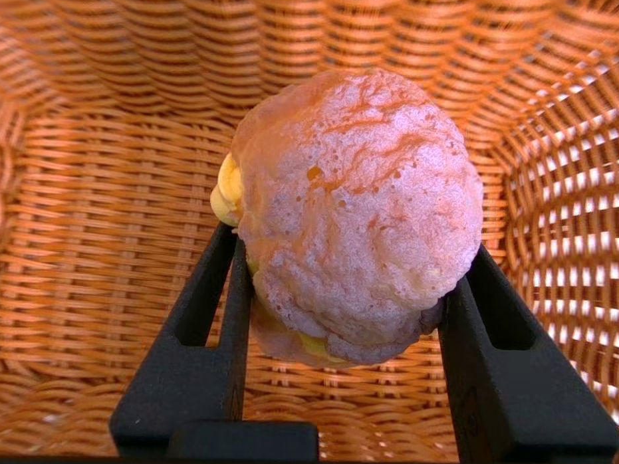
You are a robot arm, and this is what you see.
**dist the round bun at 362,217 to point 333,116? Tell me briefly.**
The Euclidean distance from the round bun at 362,217 to point 333,116 measures 23 mm.

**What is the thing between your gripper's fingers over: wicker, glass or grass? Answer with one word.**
Wicker

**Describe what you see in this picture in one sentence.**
My two black gripper fingers are holding a round, bun-like item with yellow bits at its edge, above a woven wicker surface.

